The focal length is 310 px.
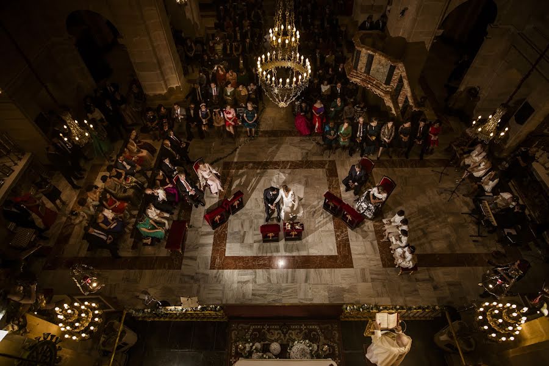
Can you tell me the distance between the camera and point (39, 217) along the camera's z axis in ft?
28.4

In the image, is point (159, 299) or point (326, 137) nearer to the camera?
point (159, 299)

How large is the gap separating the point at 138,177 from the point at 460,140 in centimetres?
1037

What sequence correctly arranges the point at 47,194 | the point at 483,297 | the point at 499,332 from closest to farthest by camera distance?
the point at 499,332
the point at 483,297
the point at 47,194

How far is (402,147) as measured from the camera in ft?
33.0

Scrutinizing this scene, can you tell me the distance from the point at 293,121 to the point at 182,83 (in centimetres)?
467

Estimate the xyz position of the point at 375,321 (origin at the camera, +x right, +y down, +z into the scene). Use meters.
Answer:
(2.00, 2.75, 6.24)

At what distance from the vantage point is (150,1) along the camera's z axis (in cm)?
1004

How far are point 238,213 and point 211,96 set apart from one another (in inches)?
203

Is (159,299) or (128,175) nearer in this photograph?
(159,299)

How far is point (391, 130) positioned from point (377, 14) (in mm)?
8199

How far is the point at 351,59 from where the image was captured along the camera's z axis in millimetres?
11430

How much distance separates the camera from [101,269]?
8.23 meters

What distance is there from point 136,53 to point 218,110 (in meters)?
3.66

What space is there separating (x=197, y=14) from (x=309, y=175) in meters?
10.3

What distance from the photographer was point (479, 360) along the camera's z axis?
6.39 meters

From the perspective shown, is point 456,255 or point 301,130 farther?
point 301,130

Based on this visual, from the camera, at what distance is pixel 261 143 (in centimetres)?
1129

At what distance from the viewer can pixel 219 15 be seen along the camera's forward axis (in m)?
15.3

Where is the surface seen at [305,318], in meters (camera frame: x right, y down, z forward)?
(0.71, 3.12, 7.23)

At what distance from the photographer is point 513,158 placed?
29.9ft

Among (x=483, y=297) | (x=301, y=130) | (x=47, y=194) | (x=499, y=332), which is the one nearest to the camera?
(x=499, y=332)

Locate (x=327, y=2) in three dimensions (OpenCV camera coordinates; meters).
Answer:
(2.89, -9.89, 17.25)
